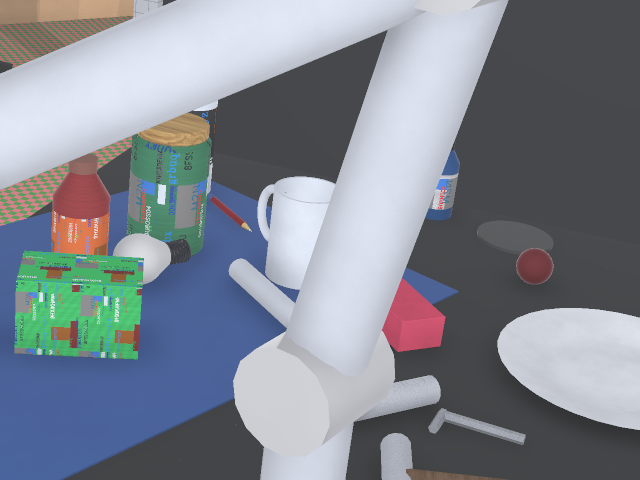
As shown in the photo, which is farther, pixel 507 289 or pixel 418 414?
pixel 507 289

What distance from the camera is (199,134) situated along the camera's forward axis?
1366 mm

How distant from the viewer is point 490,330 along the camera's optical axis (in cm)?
135.4

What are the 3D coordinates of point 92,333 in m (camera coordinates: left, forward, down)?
(0.215, 1.189, 0.088)

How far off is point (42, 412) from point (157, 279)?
0.294 m

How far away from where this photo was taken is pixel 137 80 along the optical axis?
70.9 cm

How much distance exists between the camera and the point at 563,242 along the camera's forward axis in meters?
1.604

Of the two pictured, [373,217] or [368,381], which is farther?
[368,381]

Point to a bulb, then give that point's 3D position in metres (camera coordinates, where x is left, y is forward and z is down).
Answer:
(153, 253), at (0.175, 1.327, 0.014)

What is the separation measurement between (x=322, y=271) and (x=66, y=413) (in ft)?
1.252

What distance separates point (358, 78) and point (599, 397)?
650mm

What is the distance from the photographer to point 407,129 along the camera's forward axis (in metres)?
0.764

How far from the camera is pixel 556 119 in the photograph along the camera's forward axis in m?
1.662

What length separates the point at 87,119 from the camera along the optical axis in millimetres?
714

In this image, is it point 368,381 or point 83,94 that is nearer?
point 83,94

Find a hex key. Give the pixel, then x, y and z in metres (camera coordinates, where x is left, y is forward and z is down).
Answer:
[474,426], at (-0.142, 1.160, 0.172)

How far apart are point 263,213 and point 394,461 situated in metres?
0.460

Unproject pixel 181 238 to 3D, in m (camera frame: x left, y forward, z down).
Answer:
(0.154, 1.402, -0.002)

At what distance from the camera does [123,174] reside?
1642 mm
